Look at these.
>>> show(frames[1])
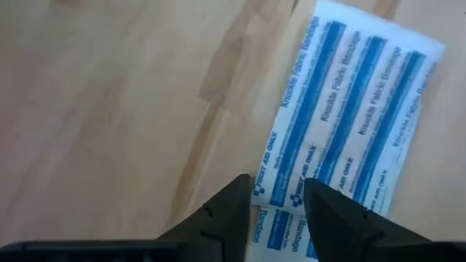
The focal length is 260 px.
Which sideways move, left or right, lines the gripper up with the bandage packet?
Right
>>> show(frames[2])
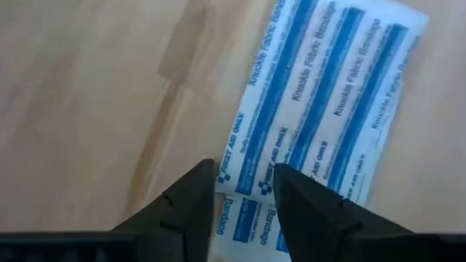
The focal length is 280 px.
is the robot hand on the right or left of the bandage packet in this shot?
Left
